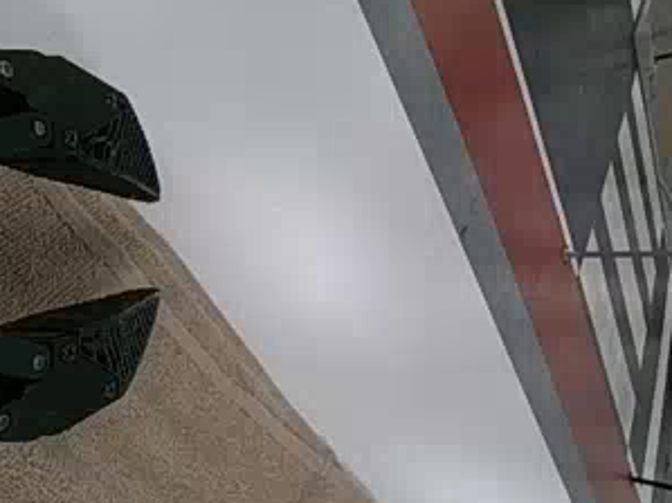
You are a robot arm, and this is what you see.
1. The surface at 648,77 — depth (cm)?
574.6cm
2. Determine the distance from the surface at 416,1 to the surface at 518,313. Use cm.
170.5cm
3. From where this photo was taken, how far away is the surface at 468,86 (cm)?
233.3cm
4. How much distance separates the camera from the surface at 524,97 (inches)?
113.9in
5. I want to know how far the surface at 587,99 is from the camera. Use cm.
392.3cm
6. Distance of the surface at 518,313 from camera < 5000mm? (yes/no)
yes
